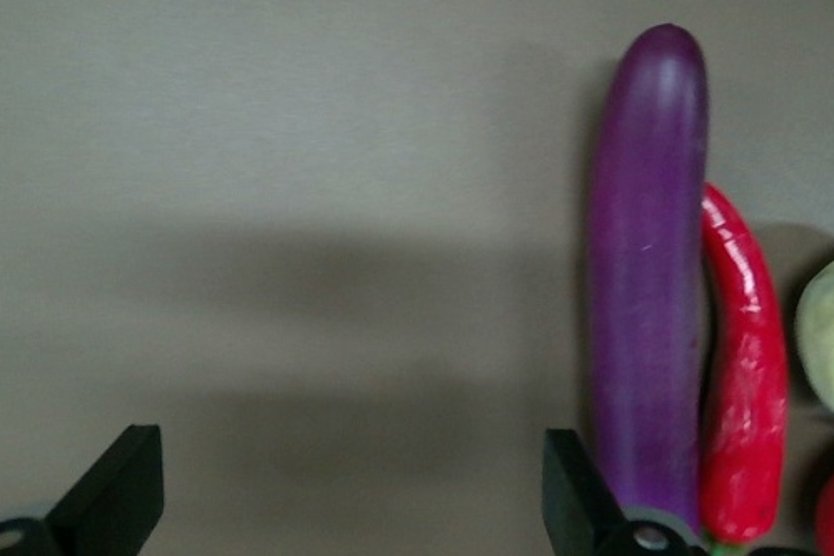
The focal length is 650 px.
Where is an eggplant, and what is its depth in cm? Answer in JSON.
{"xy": [648, 179], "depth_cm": 22.2}
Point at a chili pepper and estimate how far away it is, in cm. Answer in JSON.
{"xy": [744, 426], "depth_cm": 24.7}
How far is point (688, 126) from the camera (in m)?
0.218
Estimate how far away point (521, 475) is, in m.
0.260
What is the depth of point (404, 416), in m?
0.255
